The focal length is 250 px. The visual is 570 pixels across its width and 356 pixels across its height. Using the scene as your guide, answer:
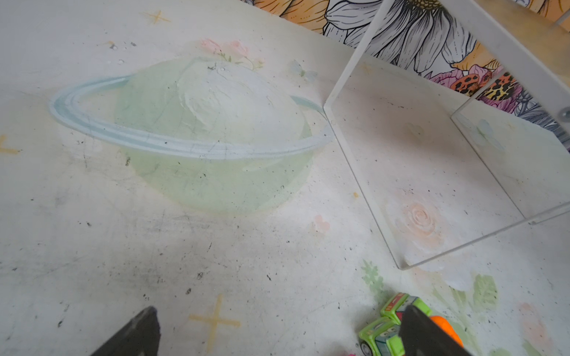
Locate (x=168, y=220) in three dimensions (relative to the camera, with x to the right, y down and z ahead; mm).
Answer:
(-87, 30, 182)

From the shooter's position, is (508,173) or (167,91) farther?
(508,173)

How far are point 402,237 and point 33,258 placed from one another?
297 millimetres

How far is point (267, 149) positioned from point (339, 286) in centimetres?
13.9

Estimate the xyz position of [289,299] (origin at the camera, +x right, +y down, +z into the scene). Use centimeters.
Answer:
(0.3, 8.6, 18.5)

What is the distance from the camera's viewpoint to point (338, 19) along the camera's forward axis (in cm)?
45.0

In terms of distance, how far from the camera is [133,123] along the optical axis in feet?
0.702

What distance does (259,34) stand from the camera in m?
0.366

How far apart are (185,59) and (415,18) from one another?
0.412 meters

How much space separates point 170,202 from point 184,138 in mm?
63

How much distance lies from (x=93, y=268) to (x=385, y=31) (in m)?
0.537

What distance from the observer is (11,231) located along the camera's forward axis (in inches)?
5.72

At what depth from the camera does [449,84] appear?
558 mm

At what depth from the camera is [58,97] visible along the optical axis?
0.657 ft

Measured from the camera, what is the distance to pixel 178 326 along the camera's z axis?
152mm

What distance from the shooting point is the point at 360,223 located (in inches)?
9.82

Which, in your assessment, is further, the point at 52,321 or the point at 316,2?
the point at 316,2

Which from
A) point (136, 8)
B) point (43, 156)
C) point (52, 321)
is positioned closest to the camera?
point (52, 321)

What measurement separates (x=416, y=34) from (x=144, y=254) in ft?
1.803

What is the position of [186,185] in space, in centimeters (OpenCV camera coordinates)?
(-8.1, 0.6, 20.2)

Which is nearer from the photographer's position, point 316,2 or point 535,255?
point 535,255

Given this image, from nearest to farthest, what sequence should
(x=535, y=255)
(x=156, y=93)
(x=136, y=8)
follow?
(x=156, y=93)
(x=136, y=8)
(x=535, y=255)

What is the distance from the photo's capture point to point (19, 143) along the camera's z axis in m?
0.172
